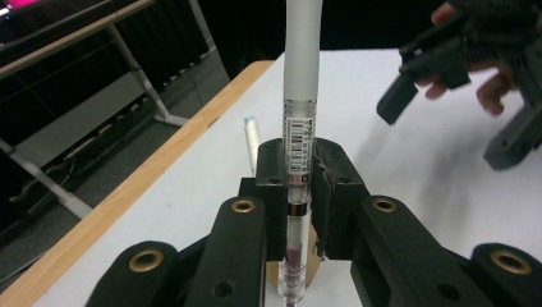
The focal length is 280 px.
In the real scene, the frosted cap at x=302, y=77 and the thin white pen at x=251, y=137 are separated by 0.17 meters, point to point.
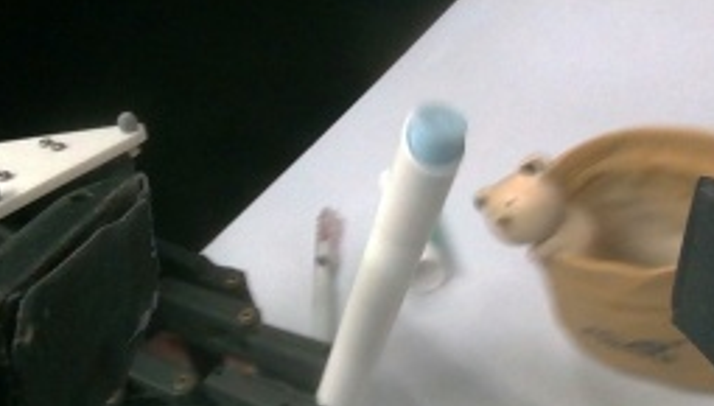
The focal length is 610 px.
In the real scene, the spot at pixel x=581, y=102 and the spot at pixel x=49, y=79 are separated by 0.92 meters, point to point.
